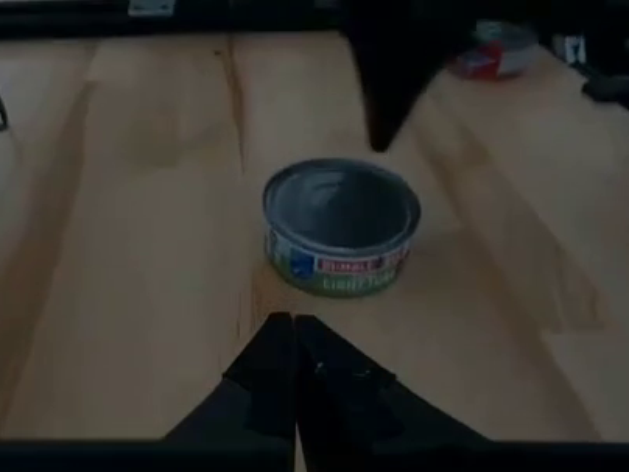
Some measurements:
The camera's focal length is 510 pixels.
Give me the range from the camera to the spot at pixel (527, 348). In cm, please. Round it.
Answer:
The spot at pixel (527, 348) sits about 25 cm away.
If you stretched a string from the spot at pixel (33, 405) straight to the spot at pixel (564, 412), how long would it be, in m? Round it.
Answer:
Close to 0.23 m.
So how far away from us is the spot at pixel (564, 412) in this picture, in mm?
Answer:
Approximately 229 mm.
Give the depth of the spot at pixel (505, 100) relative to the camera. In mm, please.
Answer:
Somewhere near 464 mm.
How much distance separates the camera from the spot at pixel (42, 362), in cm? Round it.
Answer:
Close to 22 cm.
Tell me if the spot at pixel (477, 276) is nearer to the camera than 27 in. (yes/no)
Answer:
yes
